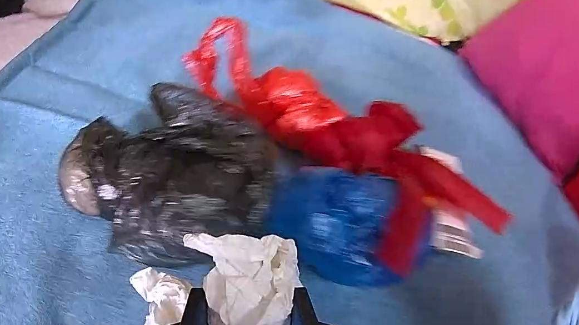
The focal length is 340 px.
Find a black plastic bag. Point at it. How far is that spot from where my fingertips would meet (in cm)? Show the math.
Where the fingertips would meet: pixel (243, 299), depth ≈ 13.1 cm
Black plastic bag: pixel (196, 174), depth ≈ 15.9 cm
Ahead = object depth - fingertip depth = 15.9 - 13.1 = 2.8 cm
Right of the fingertips ≈ -2.2 cm
Down from the fingertips ≈ -5.2 cm
Straight-line distance = √(ahead² + right² + down²) = √(2.8² + (-2.2)² + (-5.2)²) = 6.3 cm
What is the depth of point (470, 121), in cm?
37.0
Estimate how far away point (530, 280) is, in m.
0.228
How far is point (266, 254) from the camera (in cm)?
11.8
